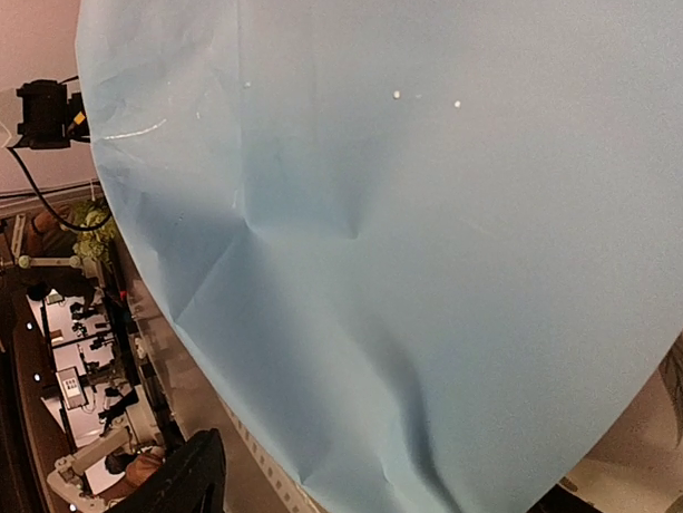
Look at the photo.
### Which of pixel [57, 384] or pixel [267, 319] is the shorter distance from the camera? Format: JSON
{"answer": "pixel [267, 319]"}

### please estimate depth for pixel [99, 410]
[centimetres] Format: JSON
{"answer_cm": 293.8}

### How far away does pixel [612, 341] sit from the point where this was shot (centimetres)? Format: JSON
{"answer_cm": 6.8}

### Looking at this photo, what's the depth of pixel [402, 180] (centimetres)? Format: JSON
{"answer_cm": 10.7}

### Could you estimate how far pixel [582, 376] is from the camera (centimetres)? Format: JSON
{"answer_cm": 7.4}

